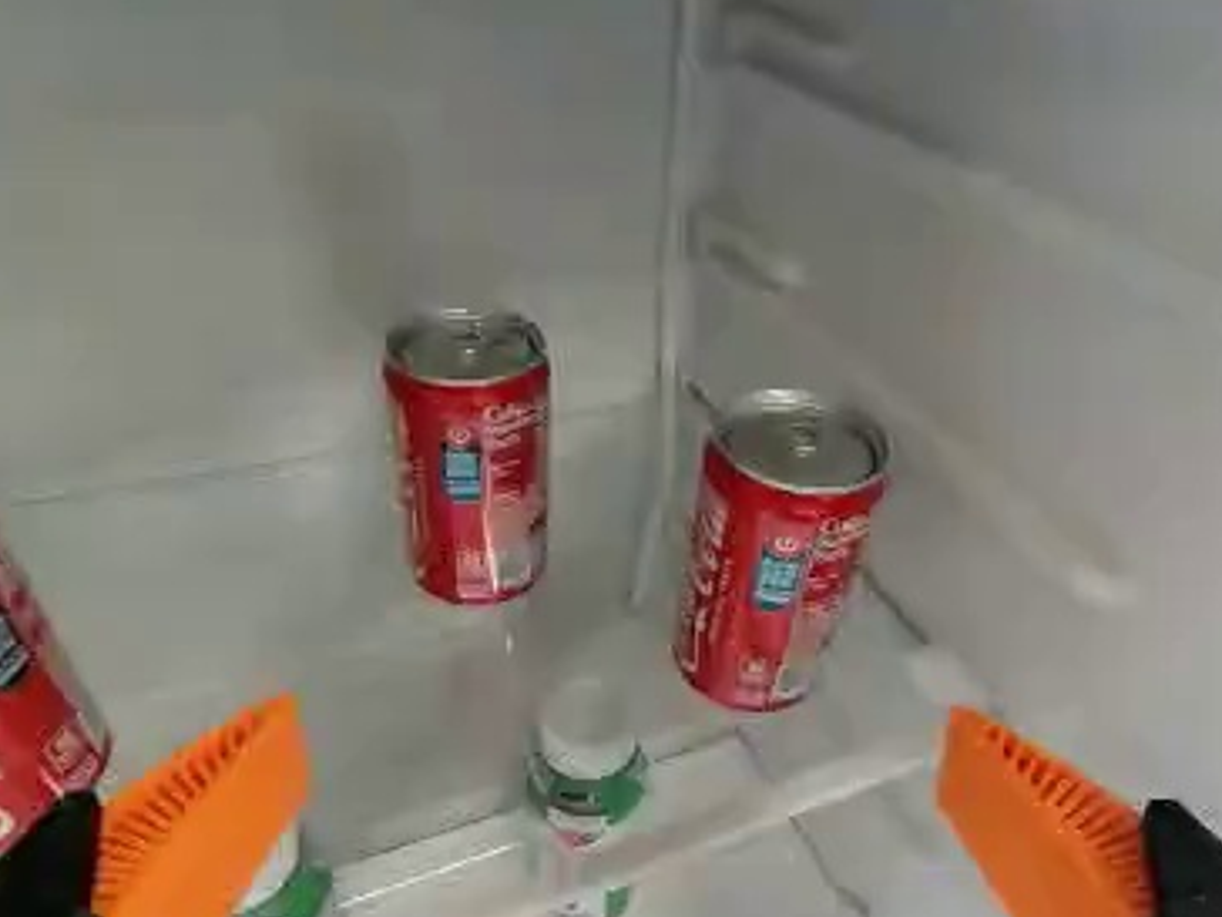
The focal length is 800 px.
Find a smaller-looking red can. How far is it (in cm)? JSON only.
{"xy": [461, 374], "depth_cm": 26.1}
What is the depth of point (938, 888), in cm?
35.6
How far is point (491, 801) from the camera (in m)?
0.47
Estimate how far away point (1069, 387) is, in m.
0.24
